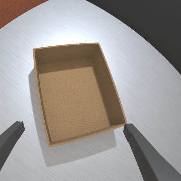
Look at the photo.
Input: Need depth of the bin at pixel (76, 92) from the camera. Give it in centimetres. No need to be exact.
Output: 38cm
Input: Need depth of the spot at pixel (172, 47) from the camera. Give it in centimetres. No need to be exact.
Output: 53cm
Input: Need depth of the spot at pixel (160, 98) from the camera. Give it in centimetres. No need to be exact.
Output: 48cm
